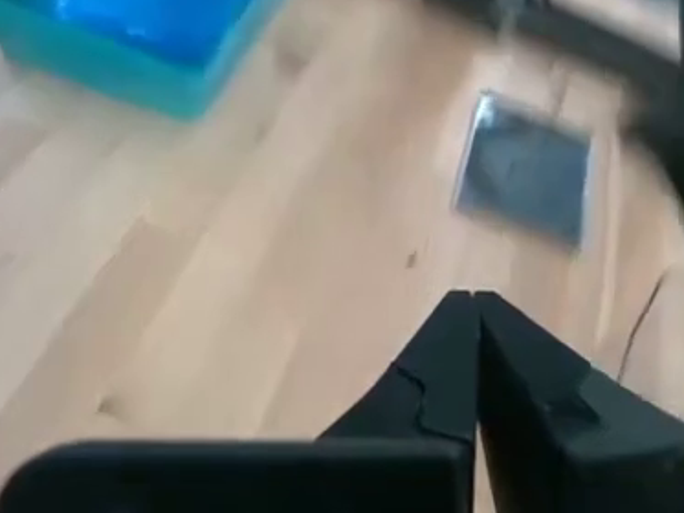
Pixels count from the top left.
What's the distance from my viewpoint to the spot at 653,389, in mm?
460 millimeters.
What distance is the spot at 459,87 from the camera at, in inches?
23.3 inches.
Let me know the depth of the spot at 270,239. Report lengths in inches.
18.3 inches.
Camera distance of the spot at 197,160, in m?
0.487 meters.
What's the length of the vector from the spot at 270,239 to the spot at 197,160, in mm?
91 millimeters.
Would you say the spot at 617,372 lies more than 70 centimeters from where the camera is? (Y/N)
N.
